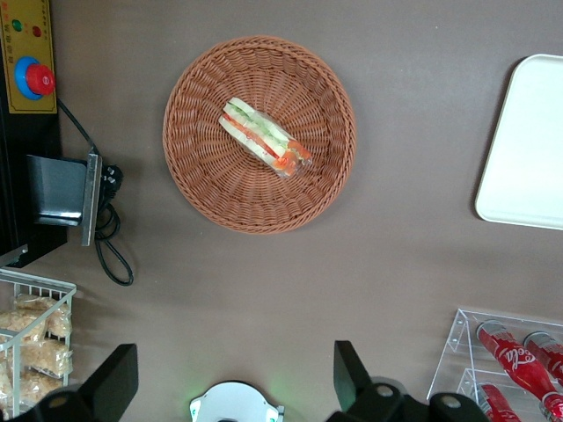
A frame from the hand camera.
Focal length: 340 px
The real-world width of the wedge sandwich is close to 2.1 inches.
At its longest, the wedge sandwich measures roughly 5.8 inches.
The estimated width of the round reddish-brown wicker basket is 11.6 inches.
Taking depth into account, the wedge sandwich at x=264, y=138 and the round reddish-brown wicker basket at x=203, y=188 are 5.7 inches apart.
